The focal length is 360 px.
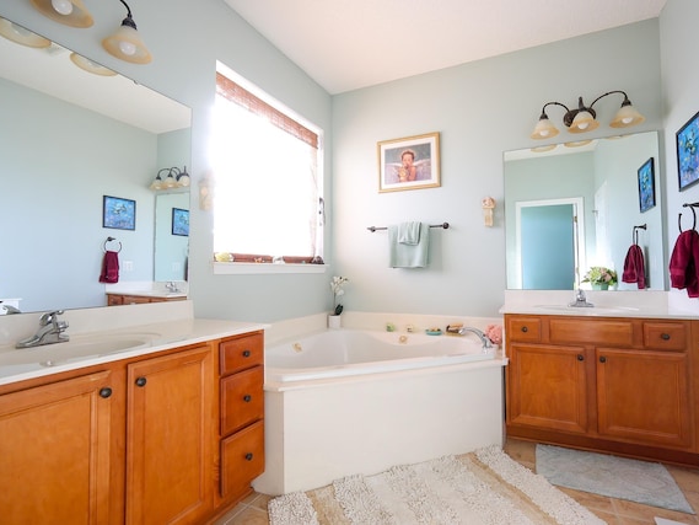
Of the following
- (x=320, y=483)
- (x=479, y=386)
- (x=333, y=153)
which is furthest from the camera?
(x=333, y=153)

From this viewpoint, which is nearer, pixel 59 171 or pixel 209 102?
pixel 59 171

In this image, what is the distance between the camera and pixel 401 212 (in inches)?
122

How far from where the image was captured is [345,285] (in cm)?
329

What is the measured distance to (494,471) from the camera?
1920mm

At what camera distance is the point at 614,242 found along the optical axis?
2.40 m

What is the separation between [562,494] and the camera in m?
1.71

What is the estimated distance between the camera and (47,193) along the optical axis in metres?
1.46

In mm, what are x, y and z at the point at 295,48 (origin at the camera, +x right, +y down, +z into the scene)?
(-398, -1589, 2705)

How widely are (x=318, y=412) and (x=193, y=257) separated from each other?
3.55 ft

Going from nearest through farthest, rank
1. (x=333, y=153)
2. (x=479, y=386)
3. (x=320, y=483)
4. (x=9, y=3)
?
1. (x=9, y=3)
2. (x=320, y=483)
3. (x=479, y=386)
4. (x=333, y=153)

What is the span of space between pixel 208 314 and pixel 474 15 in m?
2.51

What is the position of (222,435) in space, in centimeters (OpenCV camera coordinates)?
(-54, 75, 158)

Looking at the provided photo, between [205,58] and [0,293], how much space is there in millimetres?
1593

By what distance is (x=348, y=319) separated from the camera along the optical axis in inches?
128

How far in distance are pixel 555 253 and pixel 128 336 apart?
2.64 meters

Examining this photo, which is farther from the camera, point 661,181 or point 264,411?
point 661,181

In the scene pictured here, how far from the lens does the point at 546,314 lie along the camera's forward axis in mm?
2190

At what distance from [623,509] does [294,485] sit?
153 centimetres

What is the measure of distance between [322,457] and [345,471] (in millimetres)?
157

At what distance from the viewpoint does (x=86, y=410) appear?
3.64ft

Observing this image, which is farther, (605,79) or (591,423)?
(605,79)

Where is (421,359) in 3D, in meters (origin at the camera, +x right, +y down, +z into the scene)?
(0.43, 0.57, 2.11)
